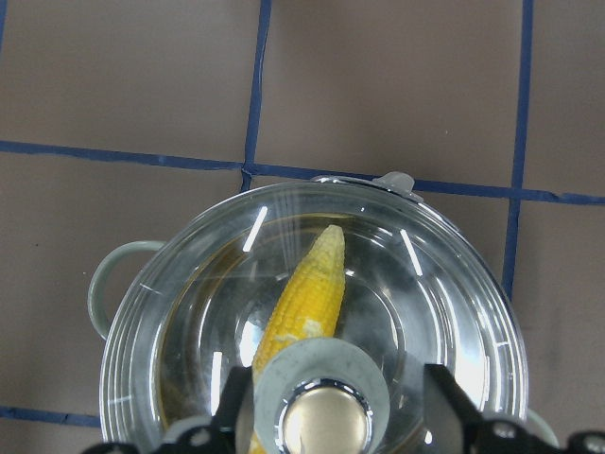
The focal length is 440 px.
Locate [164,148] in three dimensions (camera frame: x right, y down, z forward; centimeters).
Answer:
(-12.7, -7.1, 40.1)

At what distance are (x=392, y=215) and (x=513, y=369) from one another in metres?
0.118

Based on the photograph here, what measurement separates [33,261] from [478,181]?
410 mm

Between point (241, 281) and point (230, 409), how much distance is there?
218mm

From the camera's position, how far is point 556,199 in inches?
15.53

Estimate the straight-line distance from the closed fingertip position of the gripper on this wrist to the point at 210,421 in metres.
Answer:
0.058

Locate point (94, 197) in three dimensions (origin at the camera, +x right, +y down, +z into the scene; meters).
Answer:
(-0.191, -0.027, 0.400)

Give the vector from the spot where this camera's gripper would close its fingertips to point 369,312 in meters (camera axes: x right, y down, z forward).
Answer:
(0.041, 0.012, 0.196)

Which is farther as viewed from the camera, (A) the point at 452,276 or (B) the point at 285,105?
(B) the point at 285,105

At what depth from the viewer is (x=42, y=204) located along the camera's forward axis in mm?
401

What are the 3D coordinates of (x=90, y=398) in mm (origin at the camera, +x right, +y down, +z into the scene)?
(-193, 155, 395)

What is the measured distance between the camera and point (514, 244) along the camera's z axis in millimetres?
394

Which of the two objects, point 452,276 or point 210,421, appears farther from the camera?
point 452,276

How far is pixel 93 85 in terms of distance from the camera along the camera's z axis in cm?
40.3

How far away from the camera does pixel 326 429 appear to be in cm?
19.5

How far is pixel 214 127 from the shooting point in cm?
40.1

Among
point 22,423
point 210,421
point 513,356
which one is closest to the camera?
point 210,421

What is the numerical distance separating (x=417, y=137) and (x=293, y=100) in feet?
0.384

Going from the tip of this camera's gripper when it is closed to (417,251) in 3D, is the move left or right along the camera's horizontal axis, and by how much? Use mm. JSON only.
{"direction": "right", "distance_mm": 63}

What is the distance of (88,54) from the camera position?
40.4 centimetres

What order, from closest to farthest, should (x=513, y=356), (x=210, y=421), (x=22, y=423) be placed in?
(x=210, y=421) < (x=513, y=356) < (x=22, y=423)

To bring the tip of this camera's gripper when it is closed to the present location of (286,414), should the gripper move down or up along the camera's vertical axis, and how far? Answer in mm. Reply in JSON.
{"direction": "down", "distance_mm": 27}

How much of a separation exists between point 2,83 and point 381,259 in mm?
380

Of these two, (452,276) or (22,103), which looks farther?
(22,103)

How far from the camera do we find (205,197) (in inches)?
15.74

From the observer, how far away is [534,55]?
399 millimetres

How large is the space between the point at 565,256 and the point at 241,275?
0.288 m
